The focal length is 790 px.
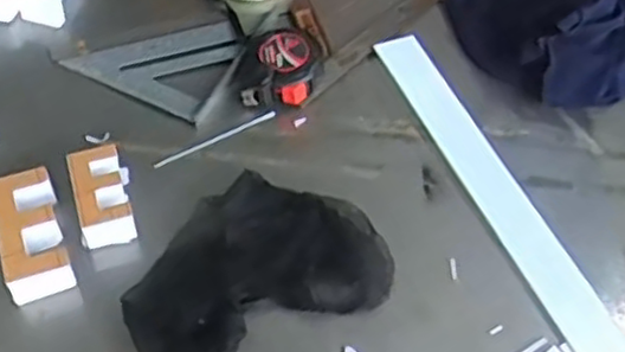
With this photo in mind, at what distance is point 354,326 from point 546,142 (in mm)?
277

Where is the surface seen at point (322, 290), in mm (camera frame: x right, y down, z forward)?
(6, 101, 707)

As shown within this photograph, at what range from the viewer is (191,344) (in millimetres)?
663

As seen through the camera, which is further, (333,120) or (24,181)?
(333,120)

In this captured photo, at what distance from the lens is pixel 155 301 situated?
67.6 centimetres

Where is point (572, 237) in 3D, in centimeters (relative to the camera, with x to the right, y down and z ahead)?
(23.6, 5.6, 77.4)

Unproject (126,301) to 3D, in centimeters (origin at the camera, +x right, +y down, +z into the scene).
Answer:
(-16.2, 10.8, 66.7)

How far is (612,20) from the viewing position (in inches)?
32.83

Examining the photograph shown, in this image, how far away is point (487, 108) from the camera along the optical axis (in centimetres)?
85.0

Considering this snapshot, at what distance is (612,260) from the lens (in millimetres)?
769

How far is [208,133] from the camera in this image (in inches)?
31.62

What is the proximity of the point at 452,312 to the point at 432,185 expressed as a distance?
0.127 m

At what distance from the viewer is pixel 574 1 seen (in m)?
0.767

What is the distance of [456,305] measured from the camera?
2.381 feet

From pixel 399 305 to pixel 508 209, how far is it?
0.143 m

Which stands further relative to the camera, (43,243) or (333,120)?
(333,120)

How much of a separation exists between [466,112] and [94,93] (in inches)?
15.25

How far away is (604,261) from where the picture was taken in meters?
0.765

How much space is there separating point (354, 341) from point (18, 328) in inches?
11.65
